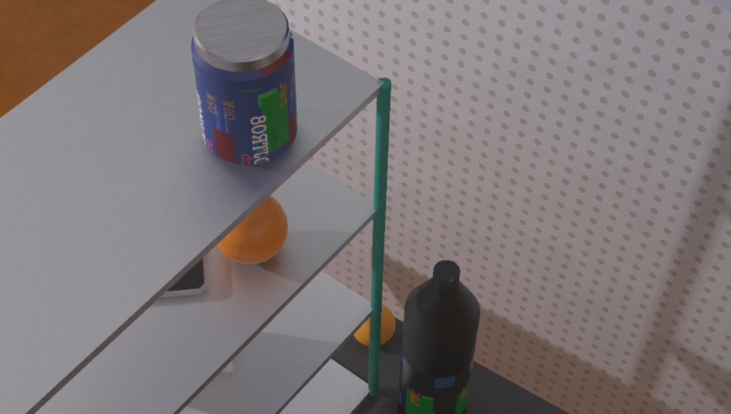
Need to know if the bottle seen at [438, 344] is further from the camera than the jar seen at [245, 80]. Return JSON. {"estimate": true}
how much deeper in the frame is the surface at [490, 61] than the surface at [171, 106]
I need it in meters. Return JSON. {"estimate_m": 0.50}
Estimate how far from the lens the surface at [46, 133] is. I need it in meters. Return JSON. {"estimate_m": 1.15}
